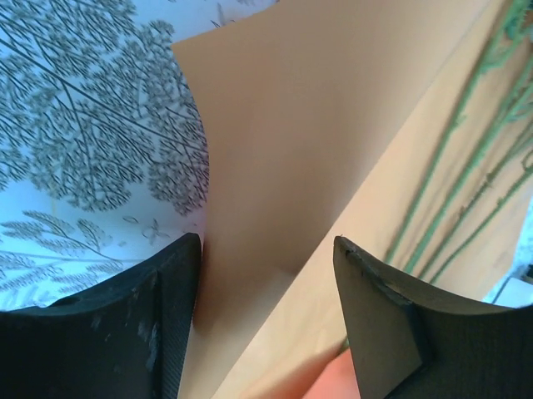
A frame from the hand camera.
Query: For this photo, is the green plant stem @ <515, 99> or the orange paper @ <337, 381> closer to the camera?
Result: the orange paper
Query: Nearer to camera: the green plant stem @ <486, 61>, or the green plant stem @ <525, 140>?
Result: the green plant stem @ <486, 61>
